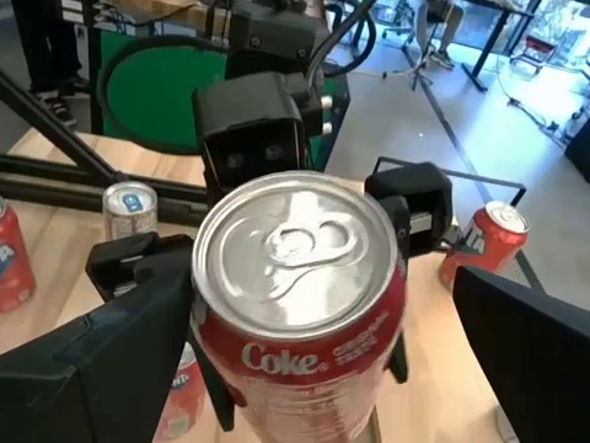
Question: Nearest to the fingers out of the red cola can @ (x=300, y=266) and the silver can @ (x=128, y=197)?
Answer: It's the red cola can.

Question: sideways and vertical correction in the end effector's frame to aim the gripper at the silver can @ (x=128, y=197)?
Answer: Go 18.2 cm to the left and 6.8 cm down.

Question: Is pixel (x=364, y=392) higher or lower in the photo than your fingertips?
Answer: Pixel (x=364, y=392) is lower in the photo.

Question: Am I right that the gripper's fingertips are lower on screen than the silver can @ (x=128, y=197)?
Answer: Yes.

